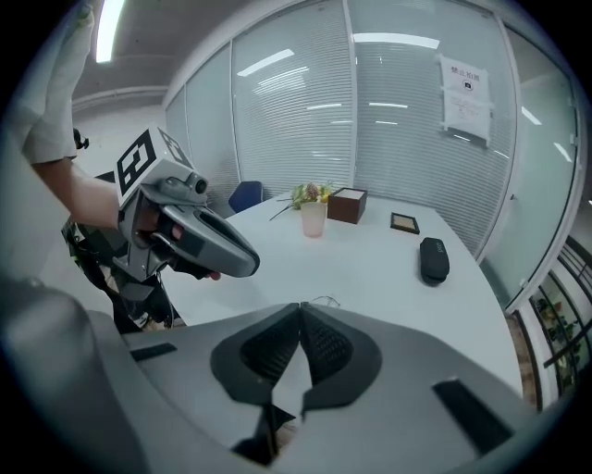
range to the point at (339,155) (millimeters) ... 845
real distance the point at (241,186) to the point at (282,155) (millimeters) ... 528
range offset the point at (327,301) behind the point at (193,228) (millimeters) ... 144
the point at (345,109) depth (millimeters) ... 680
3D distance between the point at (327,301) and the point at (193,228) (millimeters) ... 242
